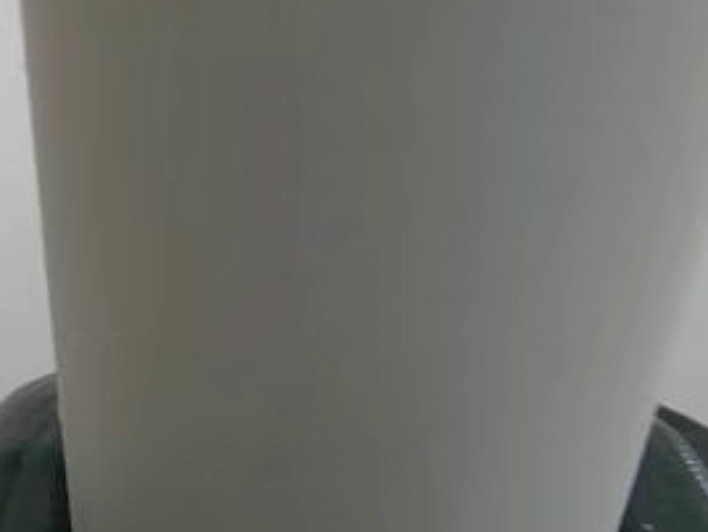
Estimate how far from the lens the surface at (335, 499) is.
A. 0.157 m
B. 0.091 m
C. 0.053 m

C. 0.053 m

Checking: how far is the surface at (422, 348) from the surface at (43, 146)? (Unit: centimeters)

2.2 cm

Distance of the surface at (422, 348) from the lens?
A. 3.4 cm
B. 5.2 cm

B. 5.2 cm

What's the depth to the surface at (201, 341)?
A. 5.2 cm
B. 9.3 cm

A. 5.2 cm

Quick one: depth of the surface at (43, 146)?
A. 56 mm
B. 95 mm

A. 56 mm

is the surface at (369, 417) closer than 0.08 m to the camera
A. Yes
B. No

A. Yes

